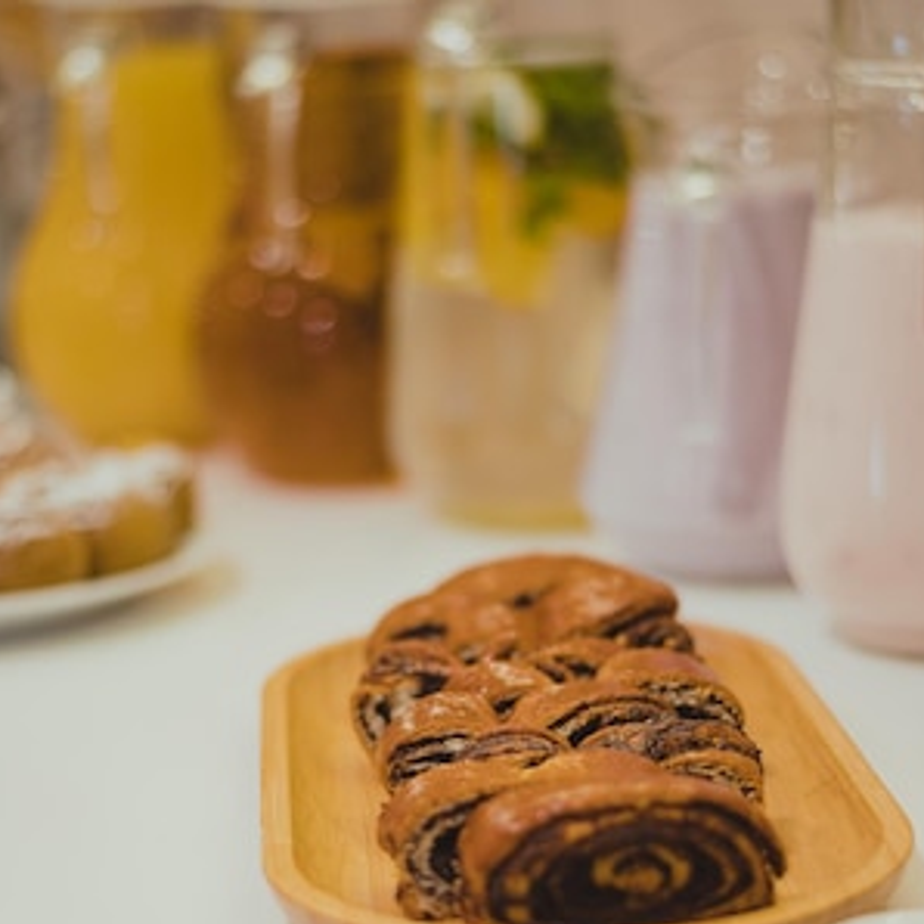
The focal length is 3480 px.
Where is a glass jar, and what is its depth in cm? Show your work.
Position in the image: (708, 302)
Opposite edges: (677, 568), (739, 29)
Apparent span = sqrt((739 - 677)^2 + (568 - 29)^2) = 543 px
True span ≈ 23.3 cm
Depth = focal length * true span / apparent span = 3480 * 23.3 / 543 = 149.3 cm
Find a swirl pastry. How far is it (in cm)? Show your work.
Position in the image: (559, 755)
Opposite edges: (373, 630), (773, 897)
Apparent span = sqrt((773 - 373)^2 + (897 - 630)^2) = 481 px
True span ≈ 15.7 cm
Depth = focal length * true span / apparent span = 3480 * 15.7 / 481 = 113.6 cm
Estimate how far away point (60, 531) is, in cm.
148.5
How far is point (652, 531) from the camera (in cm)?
151.4
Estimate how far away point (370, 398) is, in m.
1.74
